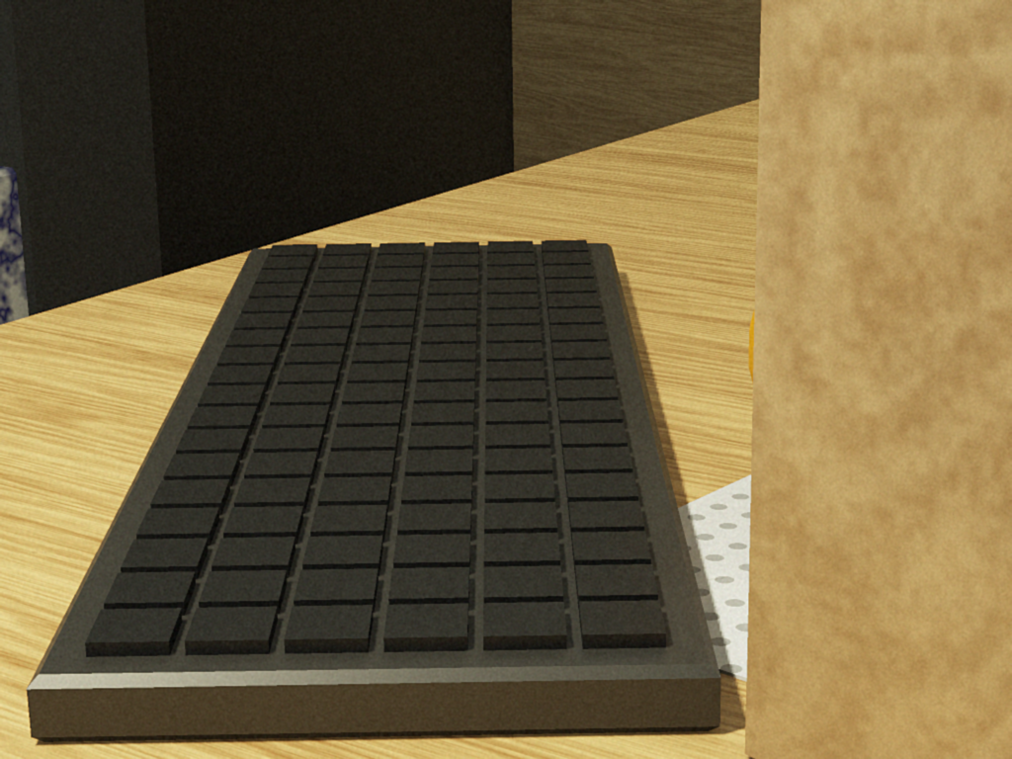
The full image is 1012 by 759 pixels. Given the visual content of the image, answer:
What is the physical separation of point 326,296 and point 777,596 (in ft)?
1.010

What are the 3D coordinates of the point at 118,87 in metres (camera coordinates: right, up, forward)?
(-0.307, 0.231, 1.578)

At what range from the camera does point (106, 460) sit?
0.536m

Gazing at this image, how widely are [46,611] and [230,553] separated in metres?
0.047

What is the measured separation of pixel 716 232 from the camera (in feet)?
2.595

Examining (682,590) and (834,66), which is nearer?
(834,66)

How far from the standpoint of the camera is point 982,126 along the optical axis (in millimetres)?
304

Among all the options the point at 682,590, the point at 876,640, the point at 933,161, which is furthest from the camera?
the point at 682,590

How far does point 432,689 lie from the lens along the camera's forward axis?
0.374 metres

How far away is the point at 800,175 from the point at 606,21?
13.033 feet

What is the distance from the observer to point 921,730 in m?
0.338

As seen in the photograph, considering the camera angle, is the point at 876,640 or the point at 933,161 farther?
the point at 876,640

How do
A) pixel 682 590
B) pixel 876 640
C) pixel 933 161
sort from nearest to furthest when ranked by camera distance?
1. pixel 933 161
2. pixel 876 640
3. pixel 682 590

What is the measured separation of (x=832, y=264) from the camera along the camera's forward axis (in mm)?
330

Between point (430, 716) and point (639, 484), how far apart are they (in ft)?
0.367

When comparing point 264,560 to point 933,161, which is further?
point 264,560

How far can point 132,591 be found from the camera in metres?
0.405

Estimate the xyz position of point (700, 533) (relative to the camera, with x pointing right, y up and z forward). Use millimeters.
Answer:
(46, -37, 476)

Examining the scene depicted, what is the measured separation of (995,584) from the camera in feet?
1.051

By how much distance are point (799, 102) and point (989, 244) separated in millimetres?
41

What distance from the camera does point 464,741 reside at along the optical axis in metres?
0.377

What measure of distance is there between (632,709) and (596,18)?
3.971 metres

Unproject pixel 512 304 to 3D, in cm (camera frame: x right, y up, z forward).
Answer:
(0.2, 2.3, 62.0)
